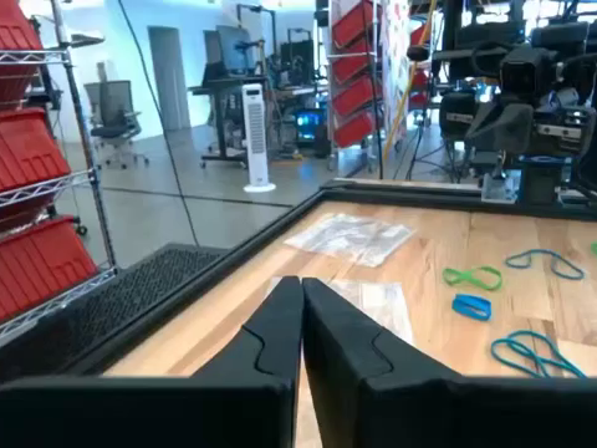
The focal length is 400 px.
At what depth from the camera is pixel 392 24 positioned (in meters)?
3.712

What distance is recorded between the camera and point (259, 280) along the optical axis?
0.512 m

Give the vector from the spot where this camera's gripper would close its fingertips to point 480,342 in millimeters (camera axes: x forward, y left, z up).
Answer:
(273, -166, -89)

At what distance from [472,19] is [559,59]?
0.617 m

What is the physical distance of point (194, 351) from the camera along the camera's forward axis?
37.9 cm

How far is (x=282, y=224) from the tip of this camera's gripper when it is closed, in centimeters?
56.5

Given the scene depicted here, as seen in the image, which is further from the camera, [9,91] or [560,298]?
[9,91]

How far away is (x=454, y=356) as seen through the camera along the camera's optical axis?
36.4cm

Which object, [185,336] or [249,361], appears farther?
[185,336]

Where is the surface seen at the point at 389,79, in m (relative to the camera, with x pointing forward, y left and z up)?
(3.774, -0.828, 1.327)

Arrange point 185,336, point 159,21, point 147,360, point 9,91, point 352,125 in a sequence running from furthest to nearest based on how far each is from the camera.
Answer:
1. point 159,21
2. point 352,125
3. point 9,91
4. point 185,336
5. point 147,360

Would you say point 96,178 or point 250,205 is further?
point 250,205

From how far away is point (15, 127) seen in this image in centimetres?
105.4

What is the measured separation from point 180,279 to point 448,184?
23.12 inches

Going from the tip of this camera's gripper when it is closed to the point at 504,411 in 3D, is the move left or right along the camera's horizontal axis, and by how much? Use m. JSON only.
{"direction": "right", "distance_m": 0.017}

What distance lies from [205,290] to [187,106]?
5347 mm

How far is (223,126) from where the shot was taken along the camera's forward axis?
4572 mm

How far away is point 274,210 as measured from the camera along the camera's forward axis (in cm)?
316.4

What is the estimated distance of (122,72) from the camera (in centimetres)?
524.0

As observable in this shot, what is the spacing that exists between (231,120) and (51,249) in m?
3.749

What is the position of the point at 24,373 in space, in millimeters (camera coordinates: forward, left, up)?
(567, 413, -226)

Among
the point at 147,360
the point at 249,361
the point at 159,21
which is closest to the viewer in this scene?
the point at 249,361

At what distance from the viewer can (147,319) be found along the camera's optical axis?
40.7 centimetres

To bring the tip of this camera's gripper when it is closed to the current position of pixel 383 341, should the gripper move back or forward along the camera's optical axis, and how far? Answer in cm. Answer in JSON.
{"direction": "back", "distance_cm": 4.0}

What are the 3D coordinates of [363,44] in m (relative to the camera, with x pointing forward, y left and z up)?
(3.700, -0.581, 1.623)

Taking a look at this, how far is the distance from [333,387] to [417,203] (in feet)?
2.356

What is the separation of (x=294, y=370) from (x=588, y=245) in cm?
64.0
